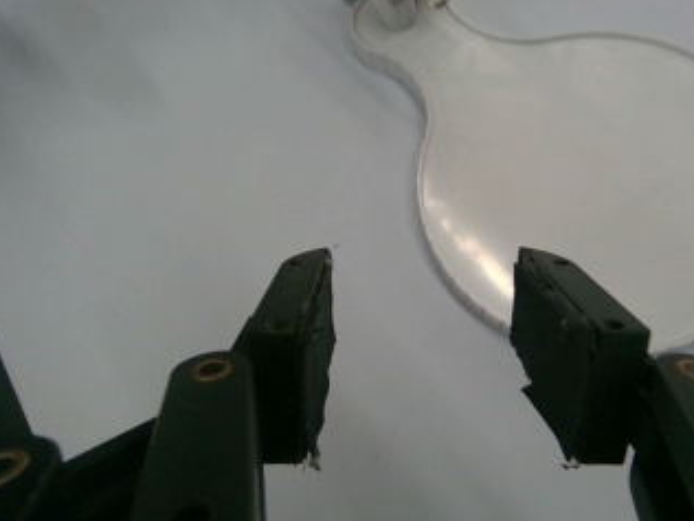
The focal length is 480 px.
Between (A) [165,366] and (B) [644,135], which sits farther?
(A) [165,366]

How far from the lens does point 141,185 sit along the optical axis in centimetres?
29.9

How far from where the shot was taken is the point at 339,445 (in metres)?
0.226

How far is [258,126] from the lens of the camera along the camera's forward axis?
0.957 feet

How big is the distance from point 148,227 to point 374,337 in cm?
15.1

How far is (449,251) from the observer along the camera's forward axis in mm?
226

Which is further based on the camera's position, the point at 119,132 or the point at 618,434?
the point at 119,132

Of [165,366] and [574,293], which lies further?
[165,366]

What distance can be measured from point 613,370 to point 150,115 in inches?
12.44

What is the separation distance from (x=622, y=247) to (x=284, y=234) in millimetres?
170

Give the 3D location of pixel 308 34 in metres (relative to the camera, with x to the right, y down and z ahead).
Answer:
(-0.024, -0.143, 0.304)

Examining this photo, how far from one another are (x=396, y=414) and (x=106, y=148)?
0.803ft

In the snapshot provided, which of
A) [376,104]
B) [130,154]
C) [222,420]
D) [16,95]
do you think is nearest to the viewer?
[222,420]

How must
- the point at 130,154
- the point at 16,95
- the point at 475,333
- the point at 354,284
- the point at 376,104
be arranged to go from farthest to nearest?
1. the point at 16,95
2. the point at 130,154
3. the point at 376,104
4. the point at 354,284
5. the point at 475,333

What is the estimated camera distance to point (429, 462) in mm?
213

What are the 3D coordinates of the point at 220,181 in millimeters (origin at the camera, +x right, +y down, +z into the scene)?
(-73, -46, 286)

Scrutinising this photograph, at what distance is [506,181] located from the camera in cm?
23.2

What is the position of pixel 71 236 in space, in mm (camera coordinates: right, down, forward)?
(-166, -15, 301)

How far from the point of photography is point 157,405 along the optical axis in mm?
254

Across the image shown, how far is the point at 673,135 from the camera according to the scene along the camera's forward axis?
22.5 cm

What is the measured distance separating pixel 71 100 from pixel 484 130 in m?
0.276

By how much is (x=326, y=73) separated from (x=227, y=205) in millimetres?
100

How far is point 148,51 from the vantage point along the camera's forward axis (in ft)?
1.089
